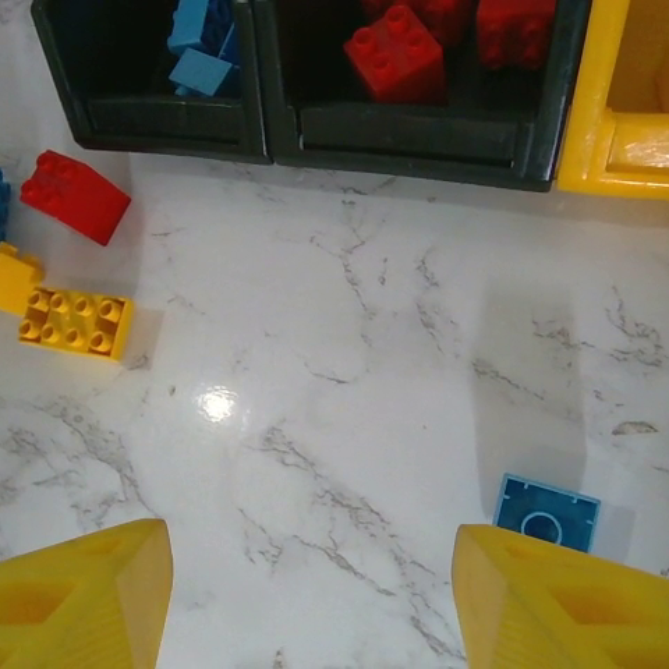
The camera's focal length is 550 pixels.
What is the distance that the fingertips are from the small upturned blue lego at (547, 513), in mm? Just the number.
127
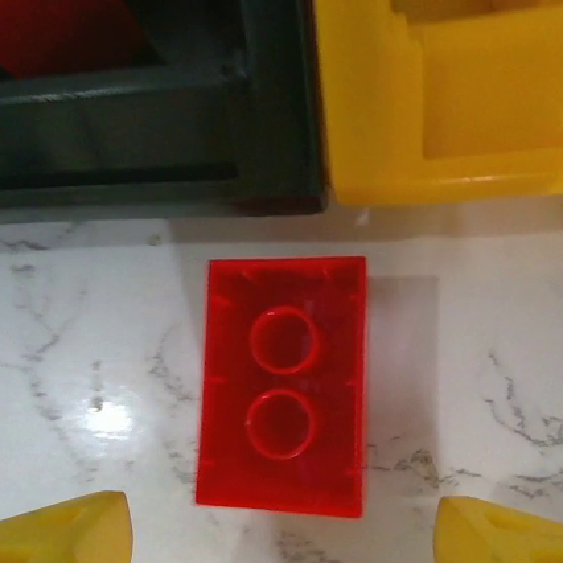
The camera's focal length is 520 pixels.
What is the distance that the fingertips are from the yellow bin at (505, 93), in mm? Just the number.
80
